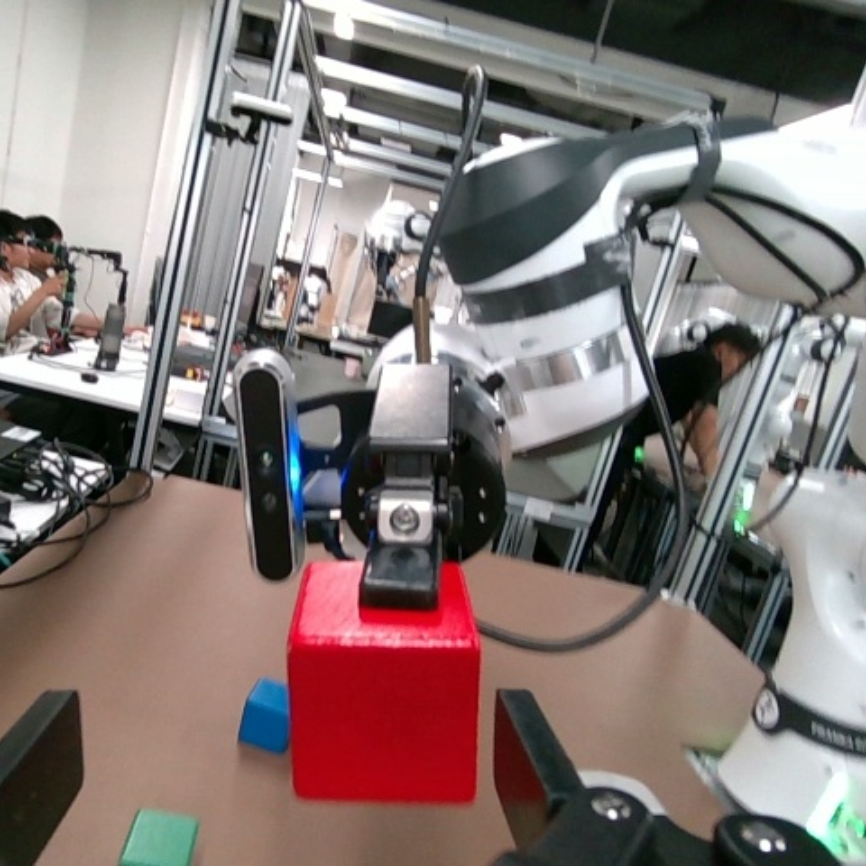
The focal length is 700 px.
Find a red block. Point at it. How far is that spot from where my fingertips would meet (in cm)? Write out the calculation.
Where the fingertips would meet: pixel (290, 705), depth ≈ 16.4 cm
Red block: pixel (383, 681), depth ≈ 21.7 cm
Ahead = object depth - fingertip depth = 21.7 - 16.4 = 5.3 cm
Right of the fingertips ≈ 2.6 cm
Down from the fingertips ≈ 1.3 cm
Total distance = sqrt(ahead^2 + right^2 + down^2) = sqrt(5.3^2 + 2.6^2 + 1.3^2) = 6.0 cm
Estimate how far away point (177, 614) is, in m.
0.956
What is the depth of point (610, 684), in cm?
104.9
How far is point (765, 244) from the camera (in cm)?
50.1
